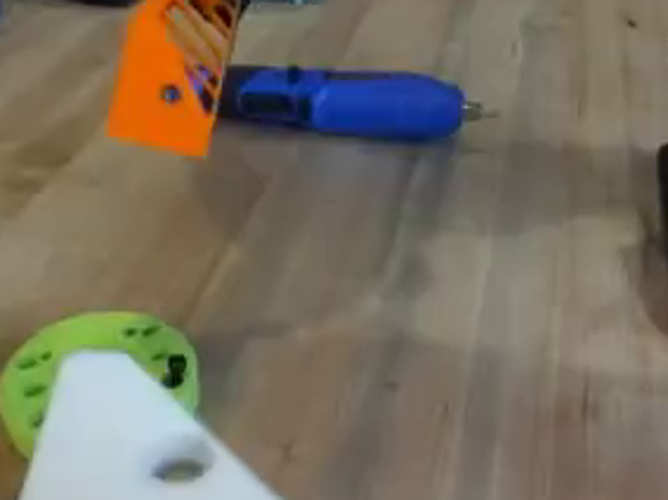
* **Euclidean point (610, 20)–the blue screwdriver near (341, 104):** 35 centimeters.
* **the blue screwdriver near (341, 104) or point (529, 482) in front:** Point (529, 482).
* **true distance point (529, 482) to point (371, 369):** 9 centimeters.
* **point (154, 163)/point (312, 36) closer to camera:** Point (154, 163).
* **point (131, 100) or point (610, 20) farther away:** Point (610, 20).
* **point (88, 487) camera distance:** 10 centimeters.
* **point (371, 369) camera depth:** 42 centimeters.
